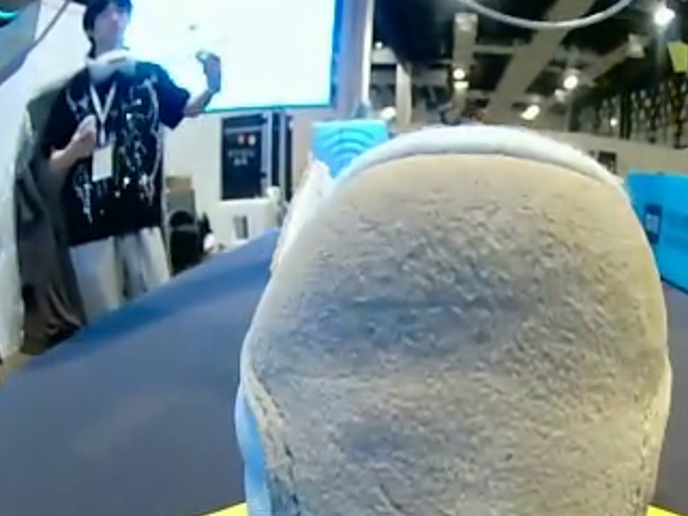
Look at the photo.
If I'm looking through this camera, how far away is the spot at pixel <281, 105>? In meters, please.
1.849
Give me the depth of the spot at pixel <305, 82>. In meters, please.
1.841
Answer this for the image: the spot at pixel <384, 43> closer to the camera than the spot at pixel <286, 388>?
no
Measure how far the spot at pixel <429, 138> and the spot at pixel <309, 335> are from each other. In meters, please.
0.036
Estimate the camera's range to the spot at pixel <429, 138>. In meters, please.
0.070
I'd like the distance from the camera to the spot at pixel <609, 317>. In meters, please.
0.055
